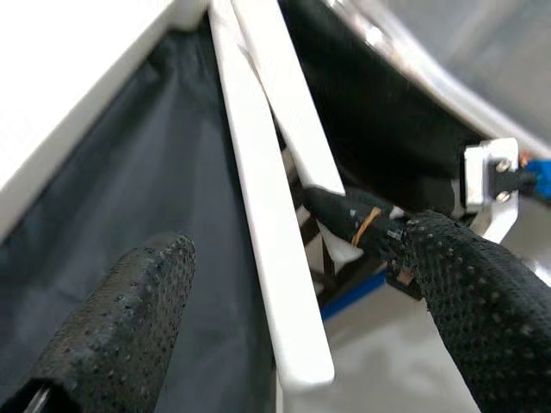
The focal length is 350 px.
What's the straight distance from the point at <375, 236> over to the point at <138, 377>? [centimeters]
18.6 cm.

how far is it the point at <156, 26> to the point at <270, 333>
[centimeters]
23.4 cm.

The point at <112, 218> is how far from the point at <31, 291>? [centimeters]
4.8 cm.

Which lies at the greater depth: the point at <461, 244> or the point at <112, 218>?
The point at <112, 218>.

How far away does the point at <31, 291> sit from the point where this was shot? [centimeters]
13.8 cm.

